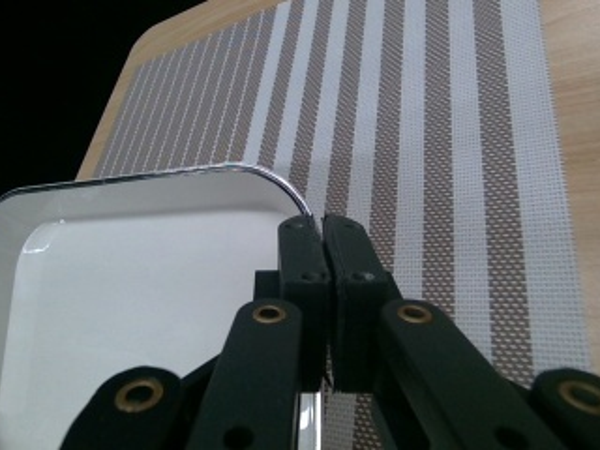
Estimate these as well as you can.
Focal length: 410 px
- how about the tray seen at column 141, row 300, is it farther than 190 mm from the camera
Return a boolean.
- false
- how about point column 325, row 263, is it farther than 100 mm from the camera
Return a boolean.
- false
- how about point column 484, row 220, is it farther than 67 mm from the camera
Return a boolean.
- true
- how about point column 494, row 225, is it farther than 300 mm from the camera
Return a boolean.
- false
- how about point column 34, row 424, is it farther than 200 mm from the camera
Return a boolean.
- false
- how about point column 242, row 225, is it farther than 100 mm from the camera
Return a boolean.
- true
